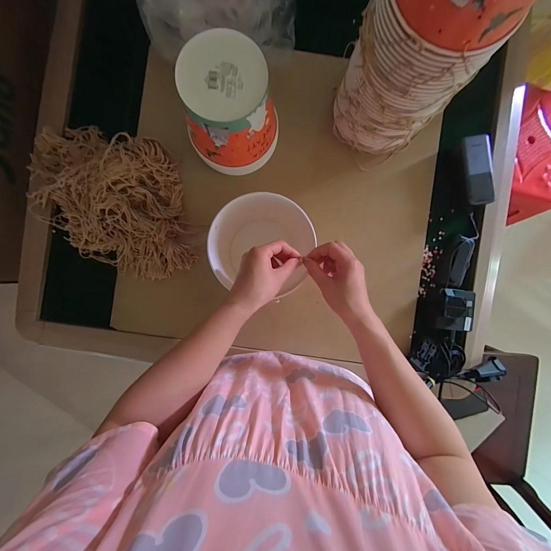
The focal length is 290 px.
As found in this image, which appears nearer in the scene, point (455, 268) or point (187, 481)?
point (187, 481)

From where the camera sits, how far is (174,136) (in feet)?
1.853

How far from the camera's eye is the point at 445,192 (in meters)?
0.580

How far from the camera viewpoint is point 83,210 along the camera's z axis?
0.498 metres

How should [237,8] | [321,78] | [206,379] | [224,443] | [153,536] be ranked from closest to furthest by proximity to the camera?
[153,536] < [224,443] < [206,379] < [237,8] < [321,78]

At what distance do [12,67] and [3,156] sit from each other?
186mm

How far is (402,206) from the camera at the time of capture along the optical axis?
55.8 centimetres

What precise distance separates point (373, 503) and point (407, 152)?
0.581m

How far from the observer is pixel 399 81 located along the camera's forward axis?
14.77 inches

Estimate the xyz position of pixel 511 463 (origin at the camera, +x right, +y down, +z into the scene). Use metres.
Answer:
(0.766, 0.610, 0.930)

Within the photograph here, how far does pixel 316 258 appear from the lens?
41.8 centimetres

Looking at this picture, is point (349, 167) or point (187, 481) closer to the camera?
point (187, 481)

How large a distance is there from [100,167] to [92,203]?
0.199 feet

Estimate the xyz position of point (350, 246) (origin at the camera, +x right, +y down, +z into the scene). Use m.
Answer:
(0.149, -0.058, 0.569)

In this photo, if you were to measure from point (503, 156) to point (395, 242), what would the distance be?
299 mm

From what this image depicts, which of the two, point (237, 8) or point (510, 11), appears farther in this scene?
point (237, 8)

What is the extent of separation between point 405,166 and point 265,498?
583mm

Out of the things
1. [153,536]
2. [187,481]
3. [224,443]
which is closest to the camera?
[153,536]

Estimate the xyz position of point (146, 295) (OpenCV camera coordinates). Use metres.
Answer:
(-0.258, 0.040, 0.576)

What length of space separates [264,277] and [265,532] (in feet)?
0.799

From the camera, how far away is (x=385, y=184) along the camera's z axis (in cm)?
56.2

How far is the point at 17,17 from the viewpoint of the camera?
59.0 cm

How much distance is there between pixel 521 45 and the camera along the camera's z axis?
0.575 metres
